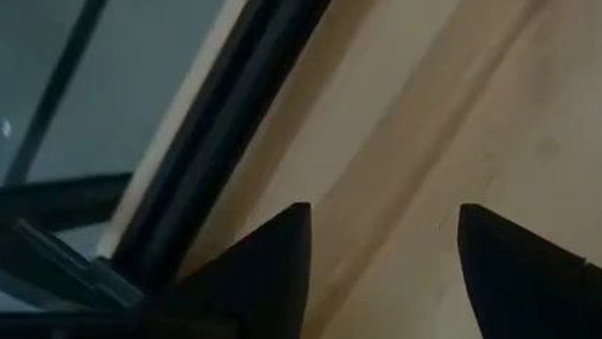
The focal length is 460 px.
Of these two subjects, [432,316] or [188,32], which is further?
[188,32]

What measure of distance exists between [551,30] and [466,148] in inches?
1.82

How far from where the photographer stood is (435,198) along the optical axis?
0.16m

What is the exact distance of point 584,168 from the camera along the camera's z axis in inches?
5.41

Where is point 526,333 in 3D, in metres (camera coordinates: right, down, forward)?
(0.037, 0.027, 0.073)

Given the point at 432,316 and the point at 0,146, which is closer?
the point at 432,316

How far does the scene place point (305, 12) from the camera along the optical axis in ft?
0.53

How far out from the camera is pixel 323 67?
0.566 feet

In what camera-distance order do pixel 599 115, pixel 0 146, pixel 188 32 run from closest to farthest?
pixel 599 115 → pixel 188 32 → pixel 0 146

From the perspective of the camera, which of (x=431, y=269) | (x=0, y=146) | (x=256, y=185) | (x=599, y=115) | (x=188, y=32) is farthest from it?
(x=0, y=146)

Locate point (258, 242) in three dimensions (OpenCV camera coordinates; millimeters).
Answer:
(-7, 13, 84)

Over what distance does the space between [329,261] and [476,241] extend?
0.302ft

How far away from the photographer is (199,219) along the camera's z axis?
0.20 metres

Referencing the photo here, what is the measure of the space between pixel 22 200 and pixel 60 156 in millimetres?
1332

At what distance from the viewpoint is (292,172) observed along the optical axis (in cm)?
18.1

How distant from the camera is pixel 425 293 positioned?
0.532ft

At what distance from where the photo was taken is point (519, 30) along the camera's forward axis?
0.14 metres

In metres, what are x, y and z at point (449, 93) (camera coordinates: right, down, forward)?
(0.051, -0.026, 0.154)

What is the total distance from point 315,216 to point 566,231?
8.8 cm

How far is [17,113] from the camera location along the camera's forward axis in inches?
58.30

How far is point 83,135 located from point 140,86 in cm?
24.4

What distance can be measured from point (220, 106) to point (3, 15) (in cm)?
162.4
